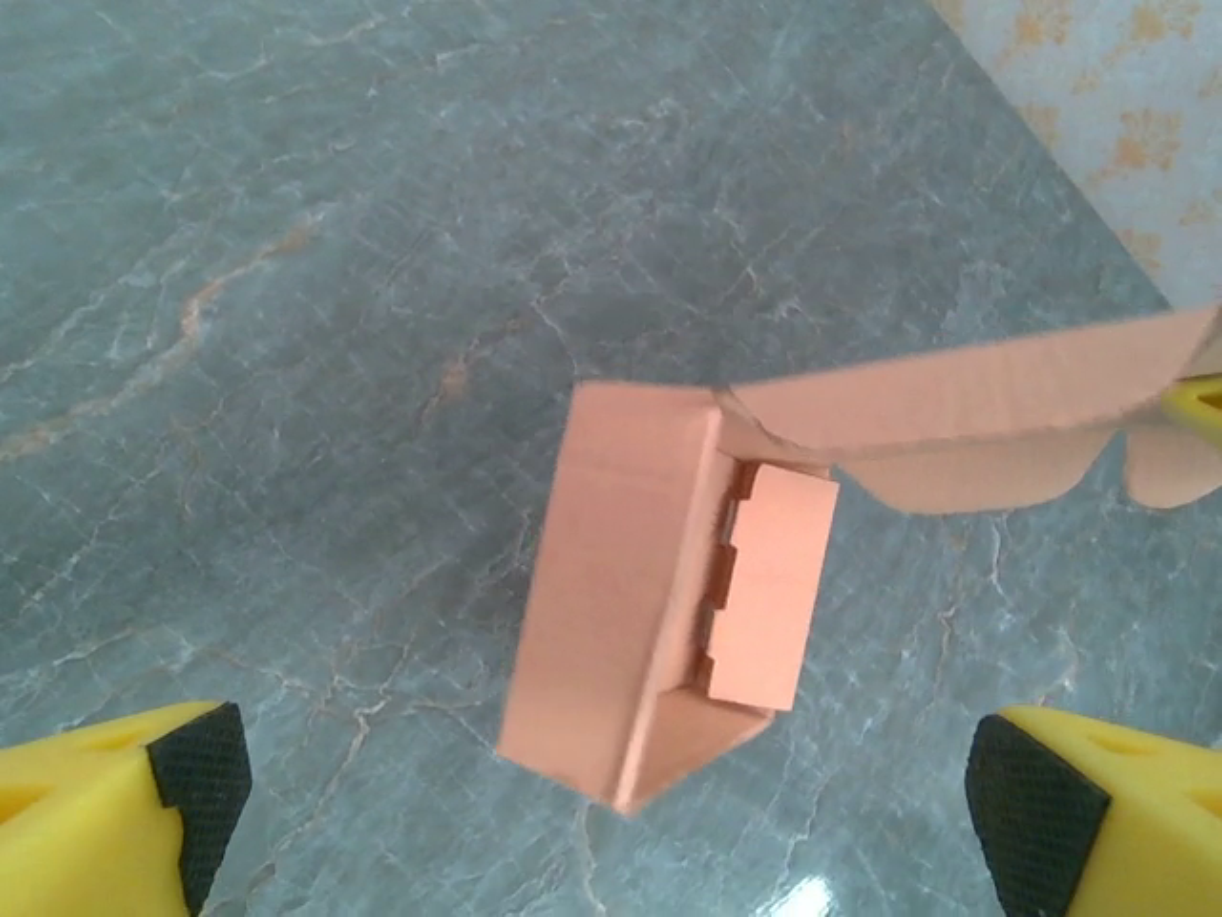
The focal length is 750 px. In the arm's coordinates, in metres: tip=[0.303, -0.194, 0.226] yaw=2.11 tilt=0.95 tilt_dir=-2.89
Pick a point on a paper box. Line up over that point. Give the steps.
Paper box: pixel (642, 612)
Going straight down, the gripper lands at: (401, 791)
Gap right in the picture: about 0.037 m
Gap up in the picture: about 0.037 m
Picture right, in the arm's axes = (cos(yaw), sin(yaw)) = (cos(2.11), sin(2.11)) = (-0.513, 0.858)
Picture up, in the arm's axes = (-sin(yaw), cos(yaw)) = (-0.858, -0.513)
Move = gap right * picture right + gap up * picture up = 0.037 * (-0.513, 0.858) + 0.037 * (-0.858, -0.513) = (-0.051, 0.013) m
Goal = tip + move = (0.303, -0.194) + (-0.051, 0.013) = (0.252, -0.181) m
Length of the move = sqrt((-0.051)^2 + 0.013^2) = 0.053 m
Lined up already (within 0.02 m)? 0.053 >= 0.02, so no
